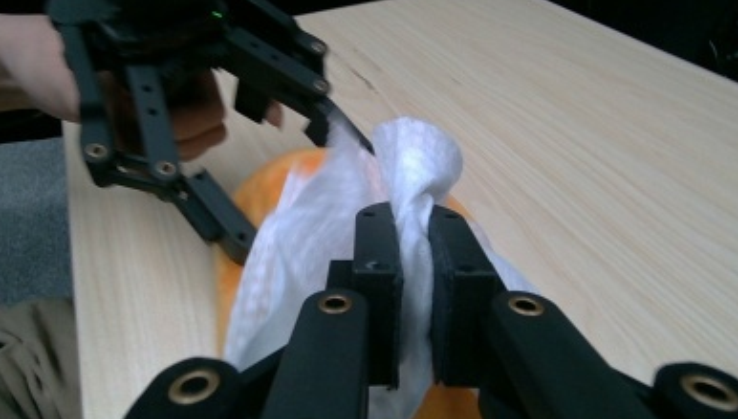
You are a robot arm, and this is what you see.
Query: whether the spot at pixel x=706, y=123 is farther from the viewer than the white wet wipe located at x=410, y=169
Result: Yes
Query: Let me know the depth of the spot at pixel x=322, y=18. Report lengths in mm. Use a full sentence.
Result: Seen from the camera, the spot at pixel x=322, y=18 lies at a depth of 517 millimetres.
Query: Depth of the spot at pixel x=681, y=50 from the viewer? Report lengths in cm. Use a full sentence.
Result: The spot at pixel x=681, y=50 sits 139.9 centimetres from the camera.
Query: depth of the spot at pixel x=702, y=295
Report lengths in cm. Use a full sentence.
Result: The range from the camera to the spot at pixel x=702, y=295 is 24.2 centimetres.
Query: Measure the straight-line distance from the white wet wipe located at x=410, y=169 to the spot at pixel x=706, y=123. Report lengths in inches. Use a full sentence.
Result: The segment joining the white wet wipe located at x=410, y=169 and the spot at pixel x=706, y=123 has a length of 15.3 inches.
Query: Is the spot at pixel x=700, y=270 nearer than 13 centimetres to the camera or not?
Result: No
